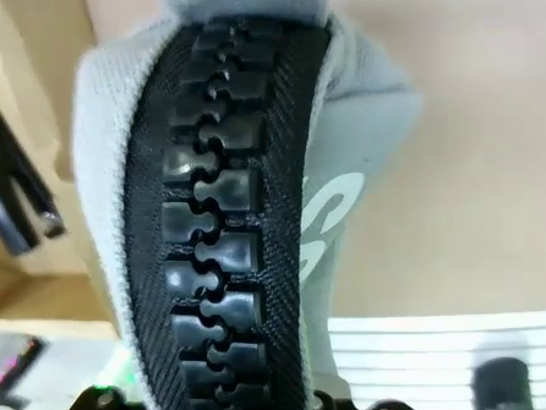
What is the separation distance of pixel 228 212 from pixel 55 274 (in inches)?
15.04

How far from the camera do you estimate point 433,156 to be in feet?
0.831

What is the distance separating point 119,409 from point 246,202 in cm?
7.8

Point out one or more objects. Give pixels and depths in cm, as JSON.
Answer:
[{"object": "stapler", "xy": [11, 190], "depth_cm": 31.1}, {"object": "pouch", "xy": [227, 220], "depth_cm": 6.6}]

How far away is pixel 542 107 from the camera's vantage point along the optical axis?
0.221m

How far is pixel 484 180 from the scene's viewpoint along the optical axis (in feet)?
0.821

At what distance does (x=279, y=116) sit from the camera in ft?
0.225

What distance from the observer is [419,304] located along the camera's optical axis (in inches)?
11.81

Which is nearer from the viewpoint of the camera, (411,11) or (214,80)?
(214,80)

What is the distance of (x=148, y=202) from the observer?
6.7cm

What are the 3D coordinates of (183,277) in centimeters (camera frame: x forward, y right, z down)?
(6.7, -1.4, 1.1)

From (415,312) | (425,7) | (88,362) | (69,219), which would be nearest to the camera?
(425,7)

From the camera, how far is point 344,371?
533 millimetres

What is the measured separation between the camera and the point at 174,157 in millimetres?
67

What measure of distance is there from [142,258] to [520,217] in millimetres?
256

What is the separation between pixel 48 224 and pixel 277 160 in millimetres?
345

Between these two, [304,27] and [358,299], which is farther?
[358,299]

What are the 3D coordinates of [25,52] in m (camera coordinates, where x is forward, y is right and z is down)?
(0.209, -0.134, -0.087)
